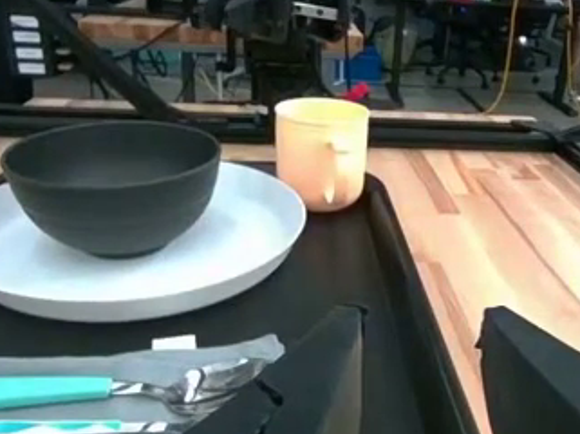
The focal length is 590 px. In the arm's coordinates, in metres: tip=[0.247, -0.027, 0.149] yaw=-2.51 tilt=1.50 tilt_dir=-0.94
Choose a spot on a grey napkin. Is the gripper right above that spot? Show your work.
Grey napkin: at (24, 366)
Going straight down, the gripper lands: below the picture
Error right in the picture ≈ -0.198 m
Error up in the picture ≈ 0.168 m
Picture right, in the arm's axes = (cos(yaw), sin(yaw)) = (cos(-2.51), sin(-2.51)) = (-0.807, -0.590)
Picture up, in the arm's axes = (-sin(yaw), cos(yaw)) = (0.590, -0.807)
Move = error right × picture right + error up × picture up = -0.198 × (-0.807, -0.590) + 0.168 × (0.590, -0.807) = (0.259, -0.019) m
New position = tip + move = (0.247, -0.027) + (0.259, -0.019) = (0.506, -0.046) m
Length of the move = √(0.259² + (-0.019)²) = 0.260 m
Lined up (within 0.02 m)? 0.260 ≥ 0.02, so no
